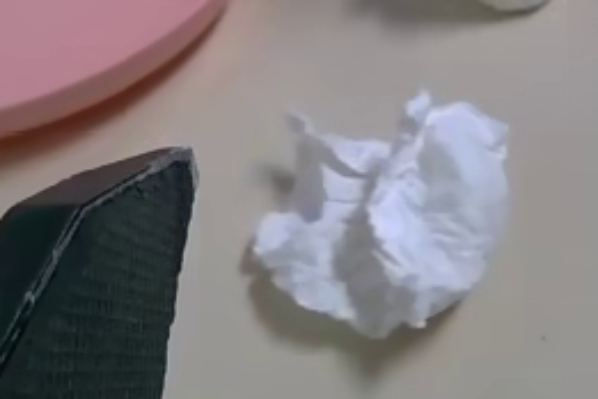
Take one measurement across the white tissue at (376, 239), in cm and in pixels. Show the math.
Real size ≈ 5.9 cm
Endpoints: (352, 324), (418, 97)
Apparent size = √((418 - 352)² + (324 - 97)²) = 236 px
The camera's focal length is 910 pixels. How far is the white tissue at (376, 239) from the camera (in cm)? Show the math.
Distance = focal length · real size / apparent size = 910 · 5.9 / 236 = 22.8 cm
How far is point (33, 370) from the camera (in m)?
0.063
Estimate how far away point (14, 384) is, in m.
0.061
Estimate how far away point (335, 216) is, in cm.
23.5
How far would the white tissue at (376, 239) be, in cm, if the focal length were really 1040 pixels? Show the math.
Distance = focal length · real size / apparent size = 1040 · 5.9 / 236 = 26.0 cm
